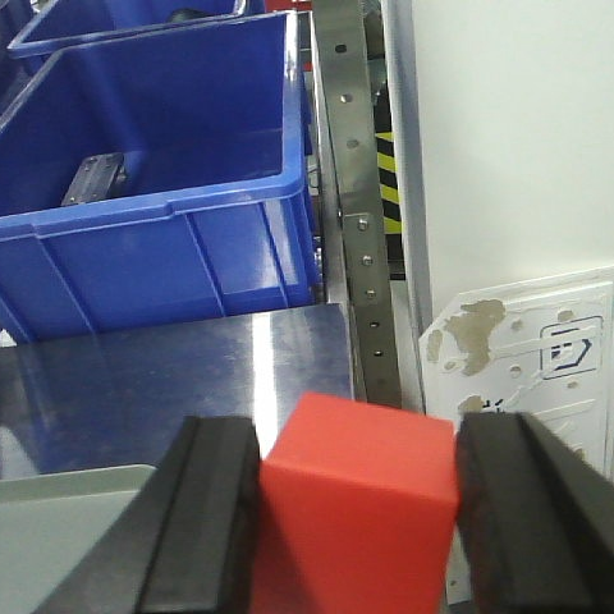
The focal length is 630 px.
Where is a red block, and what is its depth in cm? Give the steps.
Position in the image: (358, 476)
Endpoints: (262, 502), (455, 513)
Span in the image = sqrt((455 - 262)^2 + (513 - 502)^2) = 193 px
Real span: about 2.9 cm
Depth = focal length * real span / span in the image = 630 * 2.9 / 193 = 9.5 cm
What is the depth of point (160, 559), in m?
0.074
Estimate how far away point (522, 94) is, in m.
0.790
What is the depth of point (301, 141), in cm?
63.2
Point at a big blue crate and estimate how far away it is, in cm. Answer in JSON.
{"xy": [207, 237], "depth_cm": 60.9}
